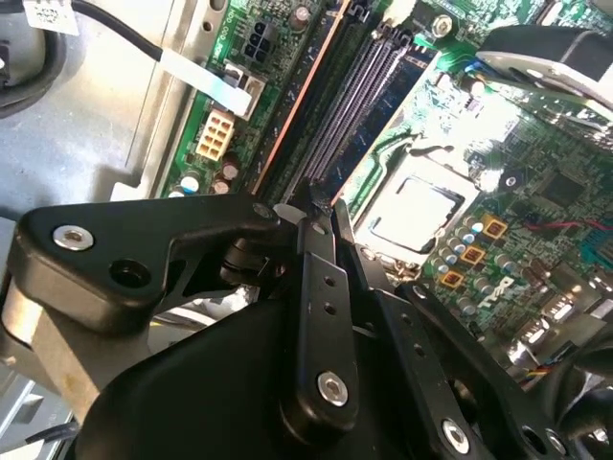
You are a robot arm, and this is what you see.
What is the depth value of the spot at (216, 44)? 151 millimetres
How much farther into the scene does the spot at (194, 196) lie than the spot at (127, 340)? 34 millimetres
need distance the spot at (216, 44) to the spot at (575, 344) 229 millimetres
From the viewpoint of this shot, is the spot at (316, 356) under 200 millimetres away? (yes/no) yes
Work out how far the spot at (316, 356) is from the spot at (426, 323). 53 millimetres
